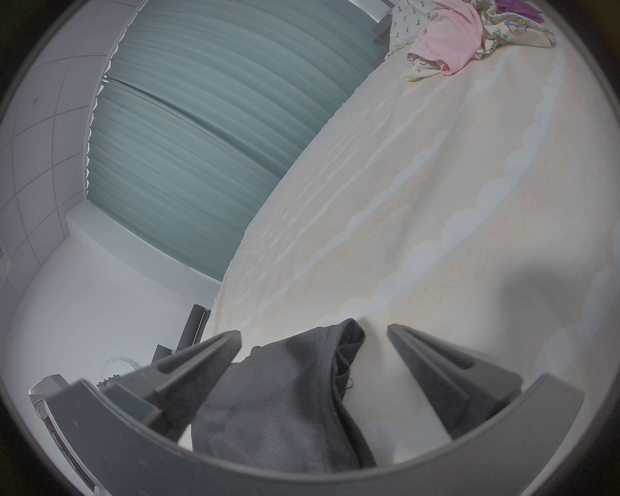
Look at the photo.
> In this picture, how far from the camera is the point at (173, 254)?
1.88 m
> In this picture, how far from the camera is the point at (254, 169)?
1.36 m
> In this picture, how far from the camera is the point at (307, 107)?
1.07 m
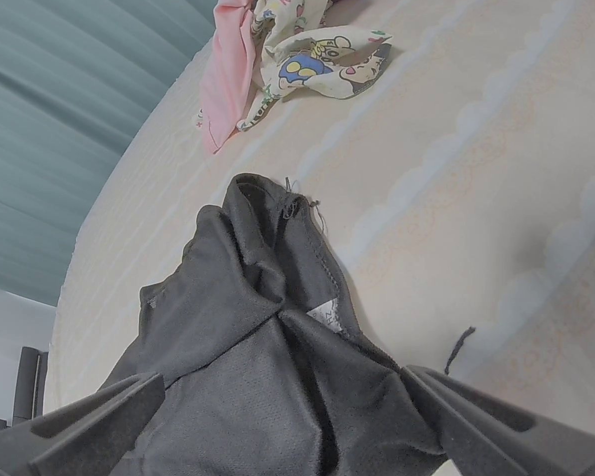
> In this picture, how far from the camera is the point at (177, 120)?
0.52 m
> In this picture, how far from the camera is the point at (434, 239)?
0.12 m
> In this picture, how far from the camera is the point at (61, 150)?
1.13 m
